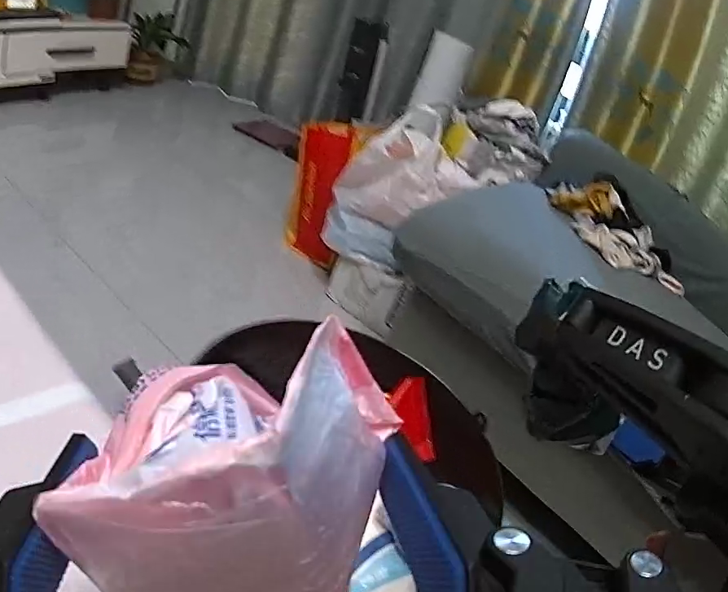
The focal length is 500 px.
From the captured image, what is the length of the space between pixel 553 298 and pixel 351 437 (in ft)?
0.476

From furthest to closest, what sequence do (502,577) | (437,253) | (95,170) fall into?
(95,170) → (437,253) → (502,577)

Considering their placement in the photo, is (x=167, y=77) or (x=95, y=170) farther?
(x=167, y=77)

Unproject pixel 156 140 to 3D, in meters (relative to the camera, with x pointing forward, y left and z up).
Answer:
(1.668, 0.739, 0.587)

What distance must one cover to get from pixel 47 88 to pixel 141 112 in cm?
43.4

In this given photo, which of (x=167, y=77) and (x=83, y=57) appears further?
(x=167, y=77)

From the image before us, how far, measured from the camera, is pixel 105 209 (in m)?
1.174

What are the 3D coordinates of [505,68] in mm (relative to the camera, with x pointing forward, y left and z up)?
(1739, -586, 855)

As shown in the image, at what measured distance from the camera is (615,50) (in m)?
1.494

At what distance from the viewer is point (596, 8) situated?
4.835 feet

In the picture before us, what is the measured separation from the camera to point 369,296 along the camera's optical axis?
3.758 feet

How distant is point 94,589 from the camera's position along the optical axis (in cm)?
16.6

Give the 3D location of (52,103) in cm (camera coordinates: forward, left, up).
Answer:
(166.6, 123.7, 83.0)

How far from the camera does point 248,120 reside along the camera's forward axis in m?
2.212

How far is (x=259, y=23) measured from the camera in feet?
7.390

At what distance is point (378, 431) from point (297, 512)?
0.108 feet

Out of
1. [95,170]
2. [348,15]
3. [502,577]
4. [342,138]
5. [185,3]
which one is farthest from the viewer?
[185,3]

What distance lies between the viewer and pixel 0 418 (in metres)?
0.207

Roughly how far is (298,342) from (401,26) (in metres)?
1.926

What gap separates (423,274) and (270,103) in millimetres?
1950

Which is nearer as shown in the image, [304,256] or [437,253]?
[437,253]

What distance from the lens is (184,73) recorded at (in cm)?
248.6

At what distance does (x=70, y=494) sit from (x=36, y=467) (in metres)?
0.180
